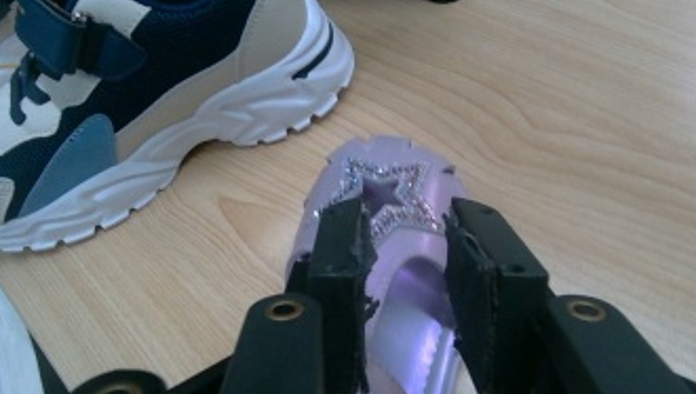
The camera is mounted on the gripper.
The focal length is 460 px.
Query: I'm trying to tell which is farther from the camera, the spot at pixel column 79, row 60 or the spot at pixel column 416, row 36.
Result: spot at pixel column 416, row 36
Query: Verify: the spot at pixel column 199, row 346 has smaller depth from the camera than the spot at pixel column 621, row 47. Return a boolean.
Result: True
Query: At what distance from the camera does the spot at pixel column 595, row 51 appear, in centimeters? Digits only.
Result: 24.0
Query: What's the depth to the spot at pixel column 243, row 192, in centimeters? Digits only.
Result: 23.2
